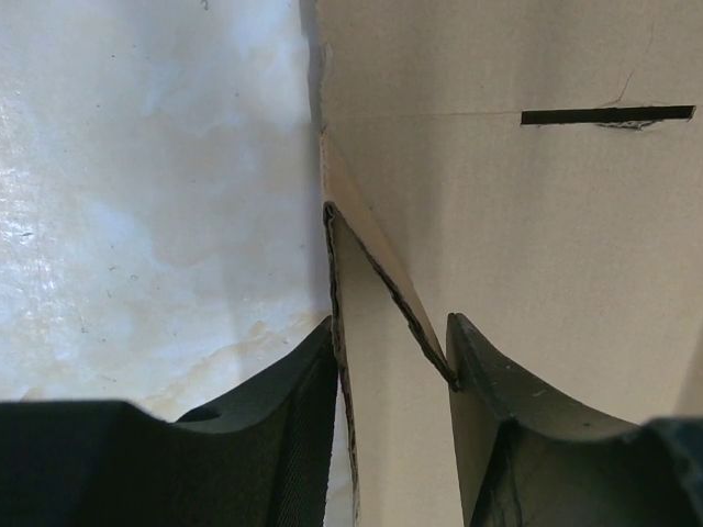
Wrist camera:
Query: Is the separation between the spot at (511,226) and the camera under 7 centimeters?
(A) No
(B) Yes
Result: A
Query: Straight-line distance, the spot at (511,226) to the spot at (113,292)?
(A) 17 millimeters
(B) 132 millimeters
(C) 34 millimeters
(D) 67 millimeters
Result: B
